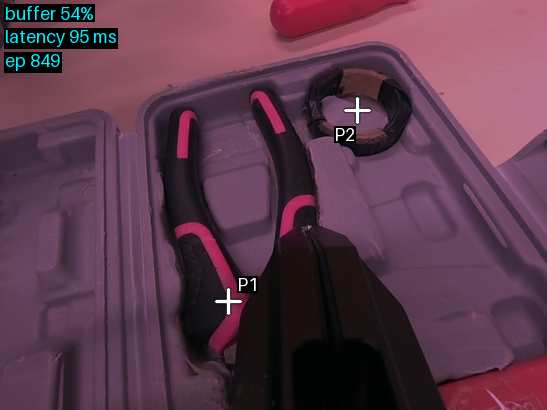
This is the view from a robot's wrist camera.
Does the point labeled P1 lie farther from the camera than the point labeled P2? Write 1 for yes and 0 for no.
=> 0
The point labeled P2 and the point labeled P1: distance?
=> 0.103 m
